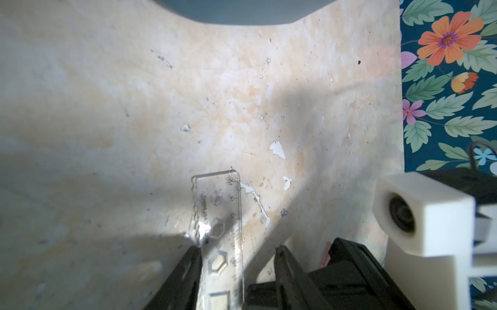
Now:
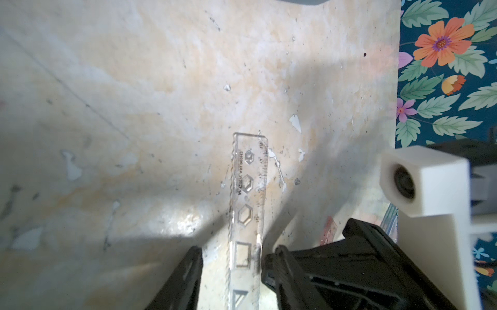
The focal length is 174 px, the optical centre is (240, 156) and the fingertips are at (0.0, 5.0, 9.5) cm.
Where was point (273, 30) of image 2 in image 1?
[242, 55]
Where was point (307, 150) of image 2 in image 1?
[294, 177]
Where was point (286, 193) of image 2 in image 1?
[270, 228]
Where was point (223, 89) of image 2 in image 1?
[180, 131]
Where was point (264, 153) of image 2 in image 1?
[235, 189]
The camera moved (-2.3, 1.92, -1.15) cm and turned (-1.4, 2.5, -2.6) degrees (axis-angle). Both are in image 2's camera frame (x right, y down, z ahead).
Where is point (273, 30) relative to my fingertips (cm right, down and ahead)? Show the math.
Same point in image 1: (242, 55)
Lens distortion: small
Without the rotation = (242, 55) rotated by (1.4, -2.5, 2.6) degrees = (239, 49)
Parallax in x = 239 - 273 = -34 px
Pixels from centre = 239 - 240 = -1 px
Depth = (focal length * move right - pixels from centre * move ahead) / parallax = (174 * (-2.3) - (-1) * (-1.15)) / (-34) = (-400.2 - 1.15) / (-34) = -401.35 / (-34) = 11.8 cm
Right of the camera: about 2.3 cm
Down from the camera: about -8.1 cm
From the fingertips = (right, down, depth) - fingertips = (2.3, -8.1, 11.8) - (0.0, 5.0, 9.5) = (2.3, -13.1, 2.3) cm
If I closed now, would that point be between the fingertips? no
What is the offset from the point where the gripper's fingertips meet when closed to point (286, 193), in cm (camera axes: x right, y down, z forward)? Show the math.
Same point in image 1: (270, 228)
Lens distortion: small
Without the rotation = (270, 228) rotated by (1.4, -2.5, 2.6) degrees = (259, 224)
Parallax in y = 224 - 193 = 31 px
Pixels from centre = 224 - 156 = 68 px
Depth = (focal length * move down - pixels from centre * move ahead) / parallax = (174 * 1.92 - 68 * (-1.15)) / 31 = (334.08 - (-78.2)) / 31 = 412.28 / 31 = 13.3 cm
Right of the camera = (x - centre x) * depth / focal length = (286 - 240) * 13.3 / 174 = 3.5 cm
Down from the camera = (y - centre y) * depth / focal length = (193 - 156) * 13.3 / 174 = 2.8 cm
From the fingertips = (right, down, depth) - fingertips = (3.5, 2.8, 13.3) - (0.0, 5.0, 9.5) = (3.5, -2.2, 3.8) cm
If I closed now, would that point be between the fingertips? no
